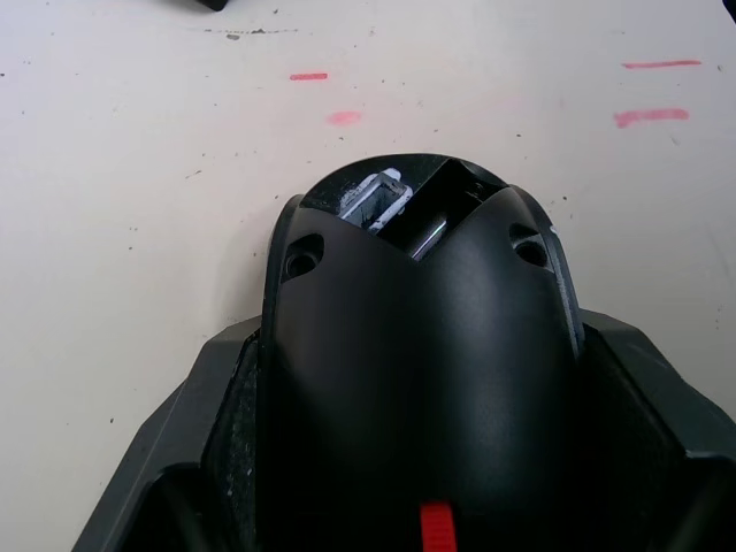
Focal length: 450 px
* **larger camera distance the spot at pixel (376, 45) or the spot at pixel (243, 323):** spot at pixel (376, 45)
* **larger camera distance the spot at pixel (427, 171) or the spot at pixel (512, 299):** spot at pixel (427, 171)
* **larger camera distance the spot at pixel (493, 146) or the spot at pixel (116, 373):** spot at pixel (493, 146)
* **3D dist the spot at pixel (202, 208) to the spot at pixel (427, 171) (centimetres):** 6.1
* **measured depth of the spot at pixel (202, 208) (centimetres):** 11.9
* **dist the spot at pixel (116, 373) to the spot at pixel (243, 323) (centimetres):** 3.7
